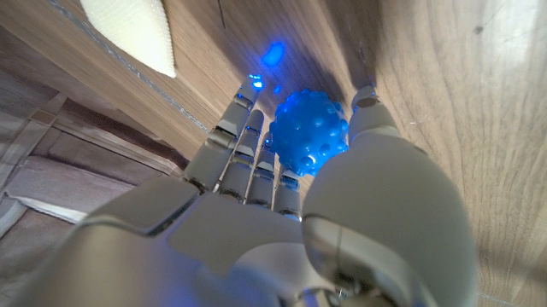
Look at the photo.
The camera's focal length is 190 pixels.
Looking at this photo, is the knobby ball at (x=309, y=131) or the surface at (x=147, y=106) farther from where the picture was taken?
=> The surface at (x=147, y=106).
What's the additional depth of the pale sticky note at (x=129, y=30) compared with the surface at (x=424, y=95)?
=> Approximately 3.8 cm.
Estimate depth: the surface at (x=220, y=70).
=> Approximately 18.0 cm.
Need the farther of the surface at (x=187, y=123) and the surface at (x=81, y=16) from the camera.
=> The surface at (x=187, y=123).
